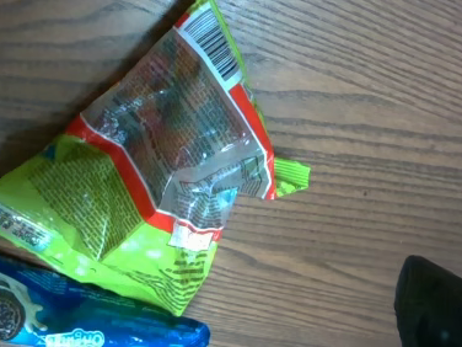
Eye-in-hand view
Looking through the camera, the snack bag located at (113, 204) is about 20.3 centimetres away.
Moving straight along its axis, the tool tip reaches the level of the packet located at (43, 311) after 8.5 centimetres.
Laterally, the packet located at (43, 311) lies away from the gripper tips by 7.6 centimetres left.
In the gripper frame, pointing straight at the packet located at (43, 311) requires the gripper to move down.
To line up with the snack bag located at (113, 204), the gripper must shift left.
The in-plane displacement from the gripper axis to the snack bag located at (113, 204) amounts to 3.3 centimetres left and 4.8 centimetres down.
